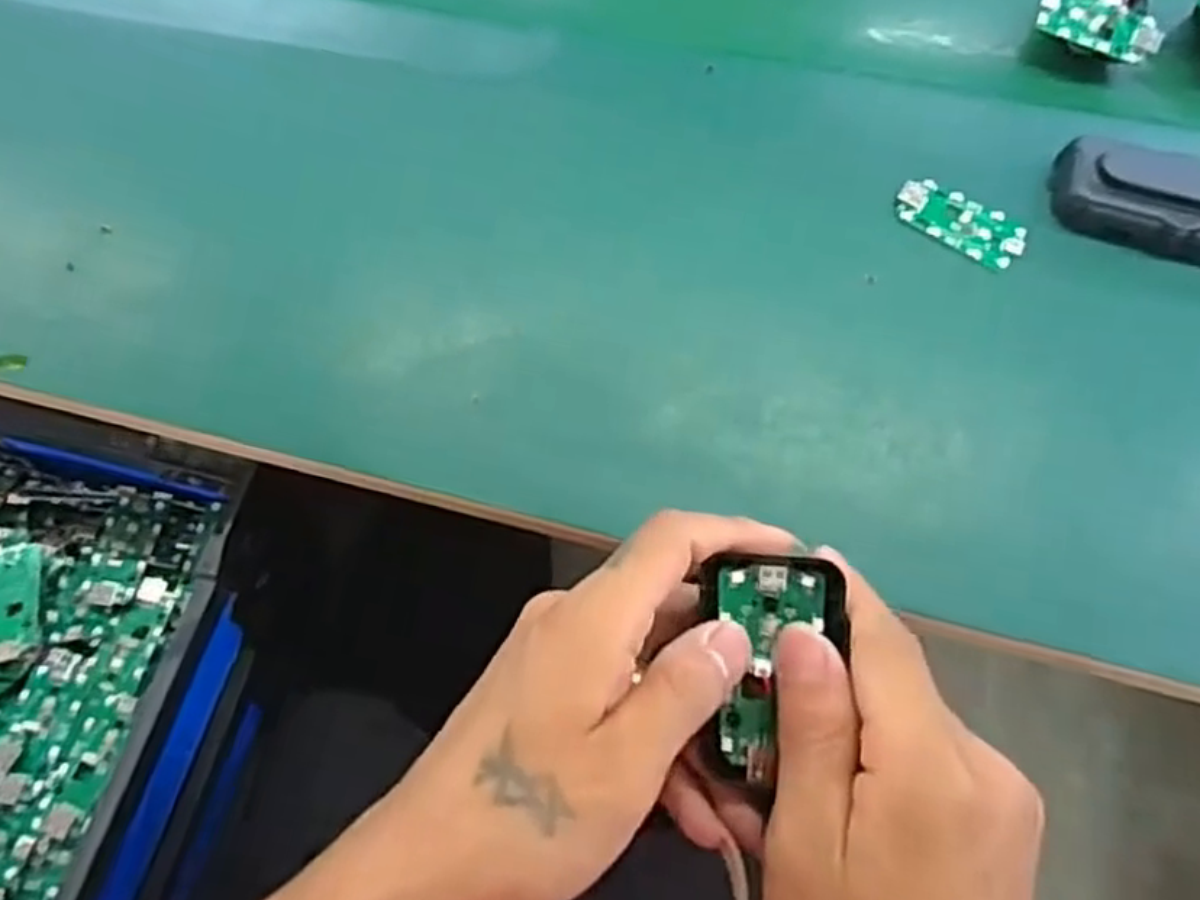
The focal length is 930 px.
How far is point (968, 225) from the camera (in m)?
0.472
